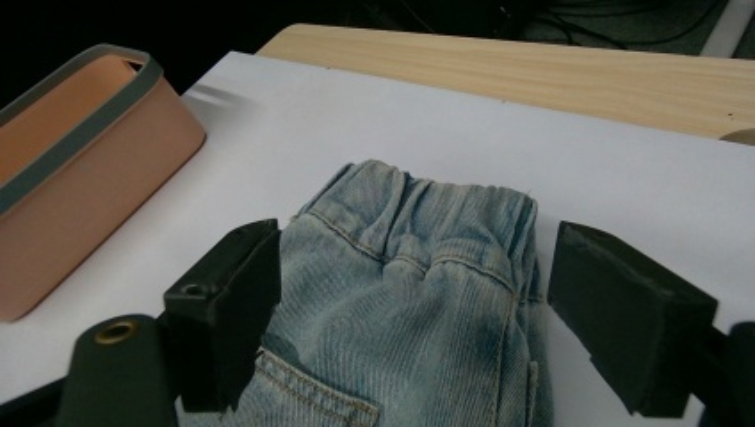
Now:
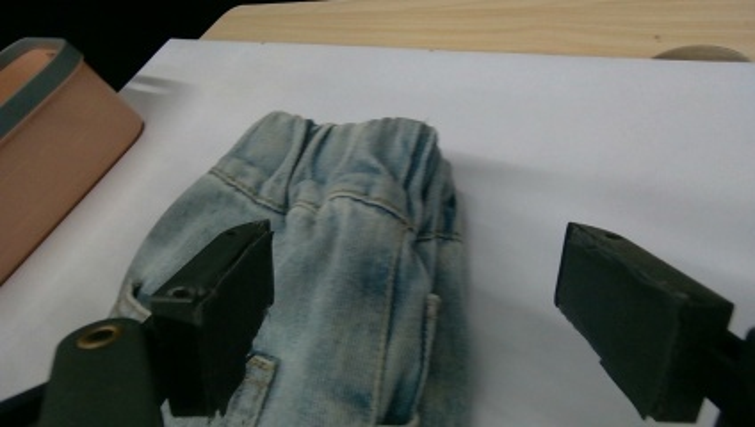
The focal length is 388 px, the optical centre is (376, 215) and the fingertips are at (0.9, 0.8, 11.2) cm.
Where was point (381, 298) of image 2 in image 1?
[493, 363]
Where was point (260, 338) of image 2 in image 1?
[362, 383]
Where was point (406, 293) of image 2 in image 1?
[513, 359]
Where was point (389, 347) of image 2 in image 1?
[499, 411]
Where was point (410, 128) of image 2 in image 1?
[514, 199]
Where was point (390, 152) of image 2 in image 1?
[496, 220]
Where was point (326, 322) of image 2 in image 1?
[445, 383]
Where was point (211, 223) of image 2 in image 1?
[309, 261]
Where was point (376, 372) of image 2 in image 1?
out of view
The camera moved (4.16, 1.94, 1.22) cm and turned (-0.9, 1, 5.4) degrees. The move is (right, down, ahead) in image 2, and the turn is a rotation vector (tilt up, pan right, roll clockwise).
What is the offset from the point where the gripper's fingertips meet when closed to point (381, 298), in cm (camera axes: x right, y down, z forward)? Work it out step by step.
In image 1: (493, 363)
Lens distortion: small
With the camera's turn undone = (493, 363) rotated by (0.9, -1, -5.4) degrees = (498, 344)
Shift in x = 498 - 381 = 117 px
Pixels from centre = 498 - 376 = 122 px
Depth = (focal length * move right - pixels from centre * move ahead) / shift = (388 * 4.16 - 122 * 1.22) / 117 = (1614.08 - 148.84) / 117 = 1465.24 / 117 = 12.5 cm
Right of the camera = (x - centre x) * depth / focal length = (381 - 376) * 12.5 / 388 = 0.2 cm
Down from the camera = (y - centre y) * depth / focal length = (298 - 215) * 12.5 / 388 = 2.7 cm
From the fingertips = (right, down, depth) - fingertips = (0.2, 2.7, 12.5) - (0.9, 0.8, 11.2) = (-0.7, 1.9, 1.3) cm
Between the fingers? no
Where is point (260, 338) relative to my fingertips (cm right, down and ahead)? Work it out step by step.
In image 1: (362, 383)
Lens distortion: small
With the camera's turn undone = (362, 383) rotated by (0.9, -1, -5.4) degrees = (371, 377)
Shift in x = 371 - 260 = 111 px
Pixels from centre = 371 - 376 = -5 px
Depth = (focal length * move right - pixels from centre * move ahead) / shift = (388 * 4.16 - (-5) * 1.22) / 111 = (1614.08 - (-6.1)) / 111 = 1620.18 / 111 = 14.6 cm
Right of the camera = (x - centre x) * depth / focal length = (260 - 376) * 14.6 / 388 = -4.4 cm
Down from the camera = (y - centre y) * depth / focal length = (338 - 215) * 14.6 / 388 = 4.6 cm
From the fingertips = (right, down, depth) - fingertips = (-4.4, 4.6, 14.6) - (0.9, 0.8, 11.2) = (-5.3, 3.8, 3.4) cm
Between the fingers? no
